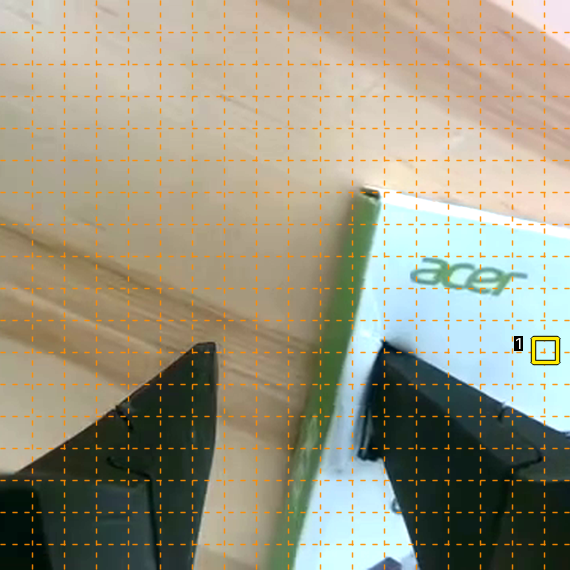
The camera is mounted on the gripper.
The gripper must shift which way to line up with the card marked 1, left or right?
right
